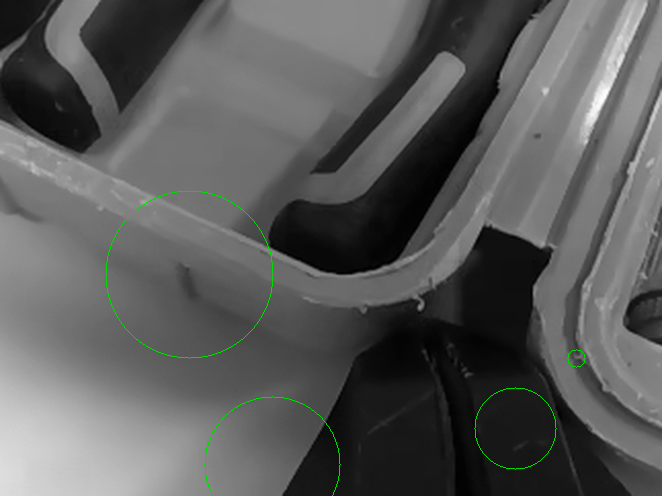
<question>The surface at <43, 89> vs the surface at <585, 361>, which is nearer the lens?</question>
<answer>The surface at <585, 361>, I think.</answer>
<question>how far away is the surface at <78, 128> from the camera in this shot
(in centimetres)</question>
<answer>It's about 10.5 cm away.</answer>
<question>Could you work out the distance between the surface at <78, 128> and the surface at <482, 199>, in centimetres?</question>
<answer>Approximately 5.3 cm.</answer>
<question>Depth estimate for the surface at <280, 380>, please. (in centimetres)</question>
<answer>Maybe 9.8 cm.</answer>
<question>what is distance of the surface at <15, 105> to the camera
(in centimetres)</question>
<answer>Close to 10.5 cm.</answer>
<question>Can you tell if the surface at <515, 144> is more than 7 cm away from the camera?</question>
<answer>yes</answer>
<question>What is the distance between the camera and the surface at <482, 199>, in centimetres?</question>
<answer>8.6 cm from the camera.</answer>
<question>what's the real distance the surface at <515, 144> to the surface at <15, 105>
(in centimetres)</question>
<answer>I'd say 6.3 cm.</answer>
